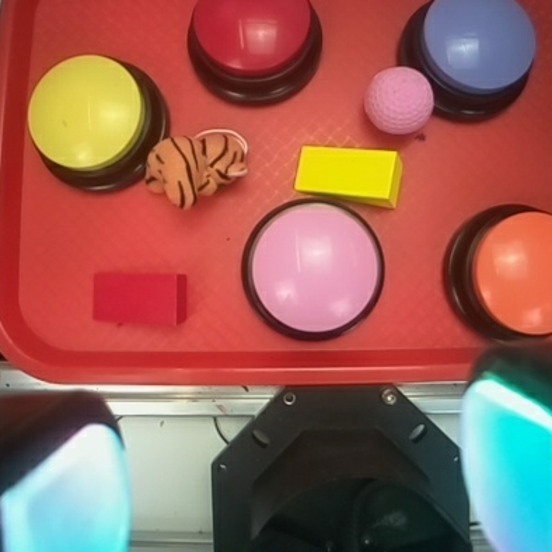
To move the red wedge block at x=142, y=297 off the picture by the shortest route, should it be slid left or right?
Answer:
left
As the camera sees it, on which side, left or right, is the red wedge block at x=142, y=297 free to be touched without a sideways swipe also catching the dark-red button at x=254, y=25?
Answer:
left
